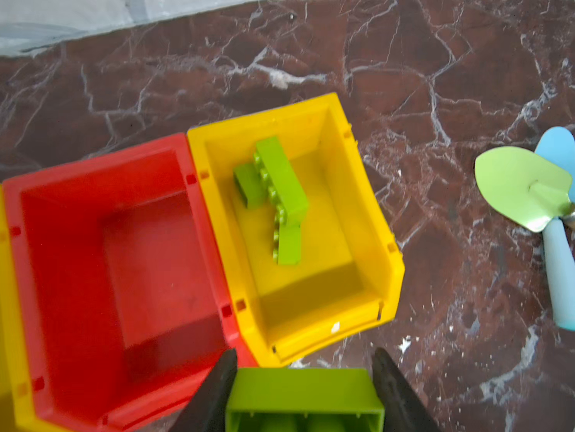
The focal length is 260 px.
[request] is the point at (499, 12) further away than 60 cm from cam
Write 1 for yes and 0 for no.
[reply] 0
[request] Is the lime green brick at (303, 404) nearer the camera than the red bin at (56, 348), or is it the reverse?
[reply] The nearer one is the lime green brick.
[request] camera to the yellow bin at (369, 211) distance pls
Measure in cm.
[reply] It's about 19.0 cm away.
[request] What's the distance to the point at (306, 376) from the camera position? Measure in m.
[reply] The point at (306, 376) sits about 0.081 m away.
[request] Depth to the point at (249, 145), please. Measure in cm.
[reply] Somewhere near 22.0 cm.
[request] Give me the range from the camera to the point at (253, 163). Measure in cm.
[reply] Looks like 24.1 cm.
